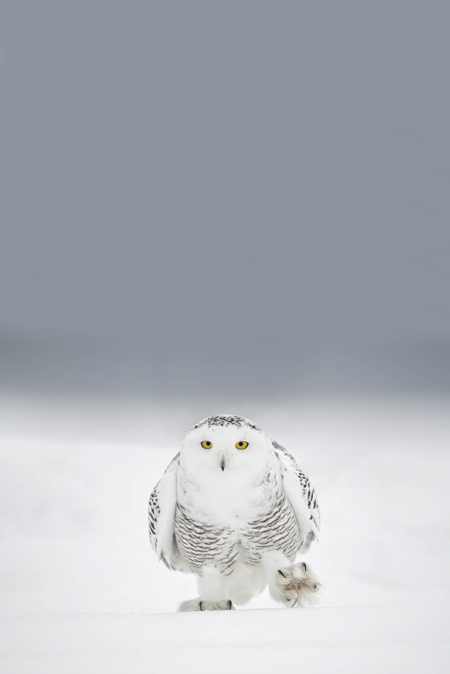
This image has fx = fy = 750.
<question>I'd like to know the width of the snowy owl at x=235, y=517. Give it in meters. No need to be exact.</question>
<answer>0.4m</answer>
